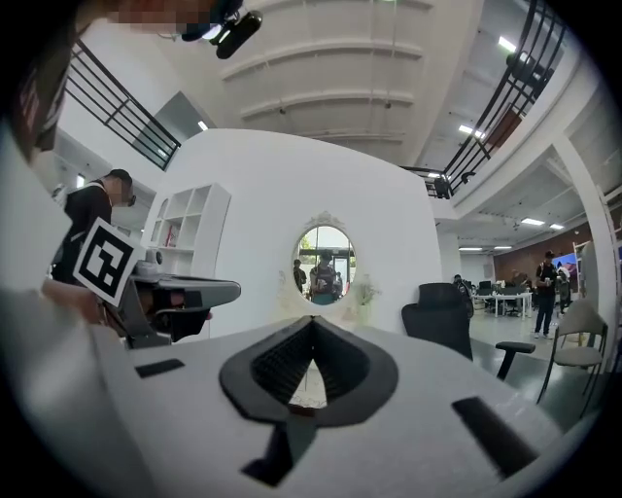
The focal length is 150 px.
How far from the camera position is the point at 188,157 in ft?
5.910

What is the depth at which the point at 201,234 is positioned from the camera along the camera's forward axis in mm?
1027

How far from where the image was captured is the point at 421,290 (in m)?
0.780

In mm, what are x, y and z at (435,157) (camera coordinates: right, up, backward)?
(4095, 2908, -3537)

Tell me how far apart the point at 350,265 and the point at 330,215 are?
382 millimetres

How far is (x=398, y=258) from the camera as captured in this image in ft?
3.082

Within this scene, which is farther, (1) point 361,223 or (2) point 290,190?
(2) point 290,190

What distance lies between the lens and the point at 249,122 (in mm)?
4139

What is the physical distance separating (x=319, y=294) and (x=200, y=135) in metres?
3.365

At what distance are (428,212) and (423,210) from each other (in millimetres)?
47

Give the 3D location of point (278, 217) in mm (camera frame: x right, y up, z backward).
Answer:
(-274, 225, -1163)

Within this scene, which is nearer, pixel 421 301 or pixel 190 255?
pixel 421 301

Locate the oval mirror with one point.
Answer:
(326, 262)

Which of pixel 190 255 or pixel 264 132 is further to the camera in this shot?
pixel 264 132

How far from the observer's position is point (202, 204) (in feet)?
4.054

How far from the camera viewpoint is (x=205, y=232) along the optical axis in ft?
3.502

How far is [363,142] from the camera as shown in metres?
4.656

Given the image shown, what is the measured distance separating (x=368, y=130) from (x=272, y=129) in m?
3.502
